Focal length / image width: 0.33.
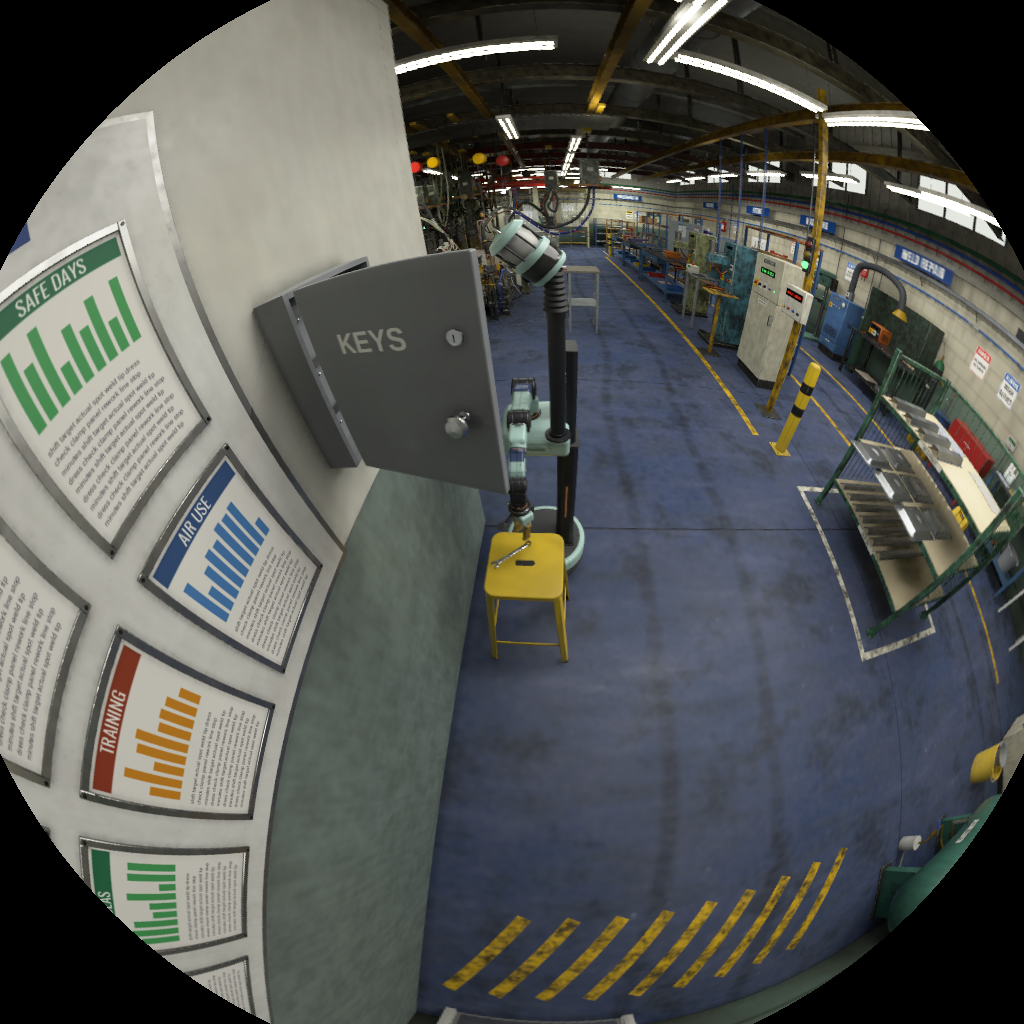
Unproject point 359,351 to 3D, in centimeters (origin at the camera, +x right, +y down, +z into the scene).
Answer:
(-21.1, -22.2, 40.4)

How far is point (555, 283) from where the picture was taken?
0.73 m

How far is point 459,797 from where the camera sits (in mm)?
1158

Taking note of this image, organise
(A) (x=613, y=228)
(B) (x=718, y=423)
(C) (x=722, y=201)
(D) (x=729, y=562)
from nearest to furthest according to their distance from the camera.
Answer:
(D) (x=729, y=562) → (B) (x=718, y=423) → (C) (x=722, y=201) → (A) (x=613, y=228)

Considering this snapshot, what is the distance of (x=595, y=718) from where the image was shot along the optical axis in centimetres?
136.2

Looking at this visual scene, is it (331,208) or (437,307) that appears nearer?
(437,307)

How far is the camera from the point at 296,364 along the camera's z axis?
0.45 metres

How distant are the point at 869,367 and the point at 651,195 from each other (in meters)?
13.27

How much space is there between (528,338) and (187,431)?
446.6 cm

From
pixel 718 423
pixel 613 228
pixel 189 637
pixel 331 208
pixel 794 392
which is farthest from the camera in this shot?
pixel 613 228

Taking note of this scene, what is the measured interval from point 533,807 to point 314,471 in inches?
61.35

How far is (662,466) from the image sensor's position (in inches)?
93.31

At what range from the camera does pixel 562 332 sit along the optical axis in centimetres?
84.0

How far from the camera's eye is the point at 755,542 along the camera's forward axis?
6.095 ft

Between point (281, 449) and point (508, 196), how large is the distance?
52.981ft

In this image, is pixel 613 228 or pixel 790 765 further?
pixel 613 228

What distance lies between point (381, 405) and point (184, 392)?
296mm

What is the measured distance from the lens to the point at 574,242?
11268 mm

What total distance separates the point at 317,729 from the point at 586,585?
1540 millimetres

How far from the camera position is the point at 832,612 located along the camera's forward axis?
1434mm

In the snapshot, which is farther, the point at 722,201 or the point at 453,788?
the point at 722,201

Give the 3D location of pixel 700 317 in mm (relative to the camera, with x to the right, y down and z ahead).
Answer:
(3331, -3437, 4706)

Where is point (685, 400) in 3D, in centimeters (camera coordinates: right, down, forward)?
(170.6, -109.6, 293.5)
